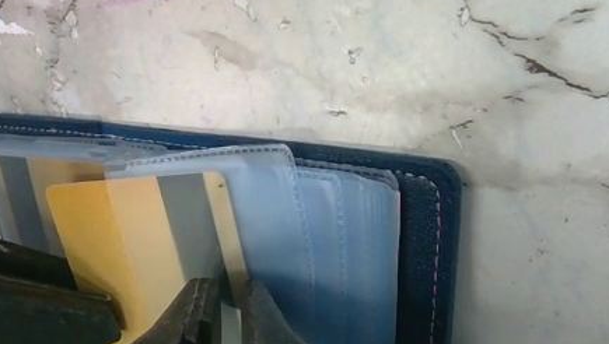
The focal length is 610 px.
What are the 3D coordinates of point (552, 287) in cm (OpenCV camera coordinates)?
(4.6, 2.2, 11.5)

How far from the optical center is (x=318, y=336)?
0.138 metres

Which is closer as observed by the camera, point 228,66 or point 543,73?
point 543,73

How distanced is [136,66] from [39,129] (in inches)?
1.89

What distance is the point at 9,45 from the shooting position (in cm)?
17.9

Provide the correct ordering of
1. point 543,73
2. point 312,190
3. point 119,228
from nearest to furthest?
point 543,73 < point 312,190 < point 119,228

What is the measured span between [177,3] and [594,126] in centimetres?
9.1

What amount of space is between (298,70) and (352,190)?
0.091ft

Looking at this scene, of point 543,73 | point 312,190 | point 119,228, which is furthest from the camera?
point 119,228

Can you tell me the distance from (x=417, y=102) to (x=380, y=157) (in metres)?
0.013

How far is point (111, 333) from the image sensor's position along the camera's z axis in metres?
0.162

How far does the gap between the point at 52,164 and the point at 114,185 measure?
1.06 inches

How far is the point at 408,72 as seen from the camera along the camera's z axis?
11.8cm

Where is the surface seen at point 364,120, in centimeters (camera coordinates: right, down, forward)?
(1.2, -1.0, 12.5)

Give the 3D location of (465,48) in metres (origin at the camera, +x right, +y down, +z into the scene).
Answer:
(0.028, -0.022, 0.111)

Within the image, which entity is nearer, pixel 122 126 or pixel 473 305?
pixel 473 305

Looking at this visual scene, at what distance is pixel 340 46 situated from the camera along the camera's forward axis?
12.3cm

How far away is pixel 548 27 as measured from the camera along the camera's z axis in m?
0.103

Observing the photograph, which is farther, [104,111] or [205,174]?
[104,111]

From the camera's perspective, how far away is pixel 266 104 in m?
0.137

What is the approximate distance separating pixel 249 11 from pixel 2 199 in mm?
109

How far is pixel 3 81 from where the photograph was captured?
18.7 cm

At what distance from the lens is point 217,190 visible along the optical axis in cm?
14.1
